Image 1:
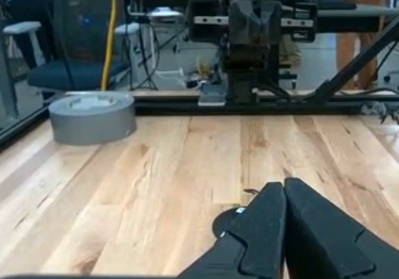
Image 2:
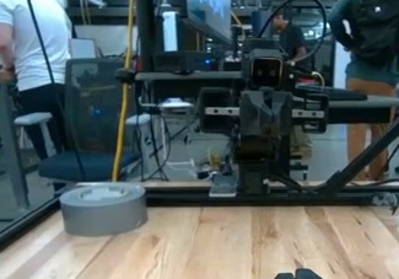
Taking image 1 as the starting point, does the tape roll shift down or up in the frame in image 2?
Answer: down
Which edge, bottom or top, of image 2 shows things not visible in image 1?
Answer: top
